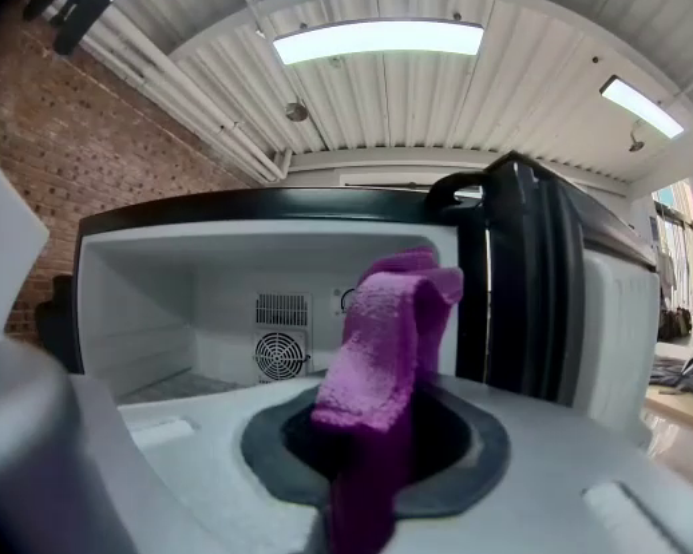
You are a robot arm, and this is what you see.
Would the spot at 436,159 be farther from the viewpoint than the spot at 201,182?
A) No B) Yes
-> B
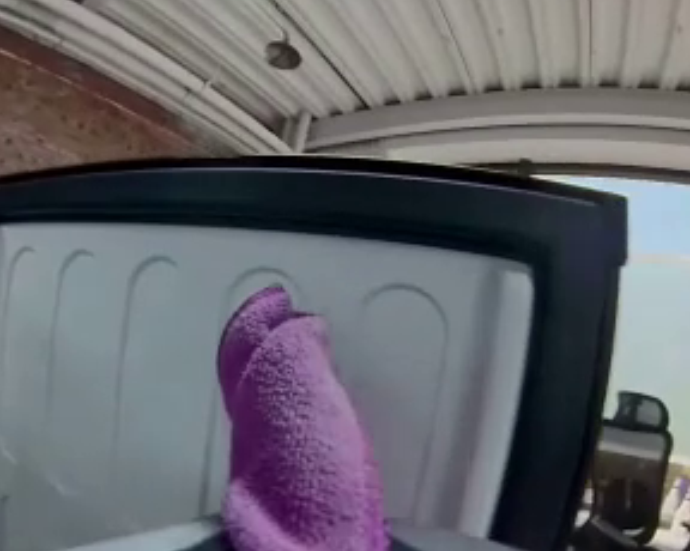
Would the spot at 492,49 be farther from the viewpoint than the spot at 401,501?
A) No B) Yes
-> B
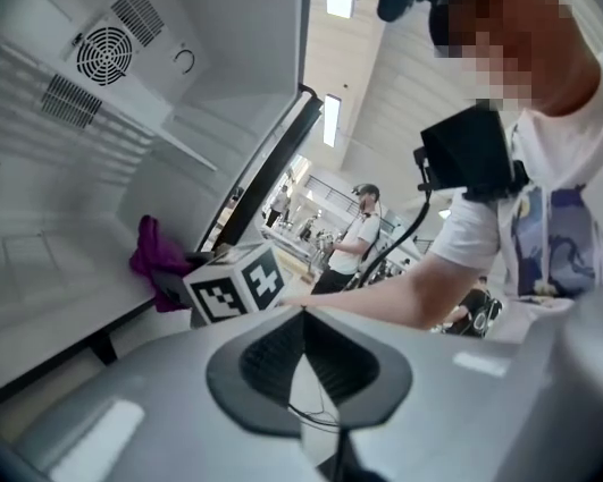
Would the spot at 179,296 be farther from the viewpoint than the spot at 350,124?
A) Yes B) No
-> B
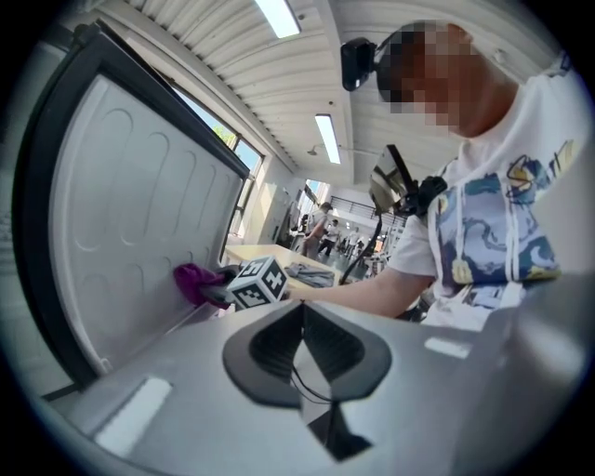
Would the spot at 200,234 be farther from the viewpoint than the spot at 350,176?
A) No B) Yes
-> A
